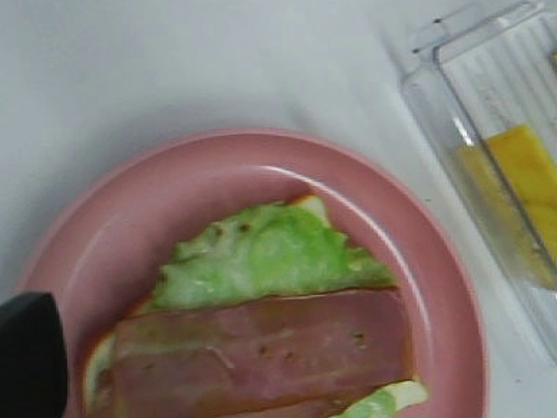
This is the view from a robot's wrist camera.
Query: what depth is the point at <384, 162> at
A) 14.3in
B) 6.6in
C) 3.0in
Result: A
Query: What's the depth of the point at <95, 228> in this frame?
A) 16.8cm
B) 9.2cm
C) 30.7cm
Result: C
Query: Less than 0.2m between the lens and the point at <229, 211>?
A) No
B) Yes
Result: A
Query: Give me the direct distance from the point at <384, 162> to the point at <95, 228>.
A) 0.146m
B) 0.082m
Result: A
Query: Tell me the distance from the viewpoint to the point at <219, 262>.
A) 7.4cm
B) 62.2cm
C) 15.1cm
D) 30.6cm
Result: D
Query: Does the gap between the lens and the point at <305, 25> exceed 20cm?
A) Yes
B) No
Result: A
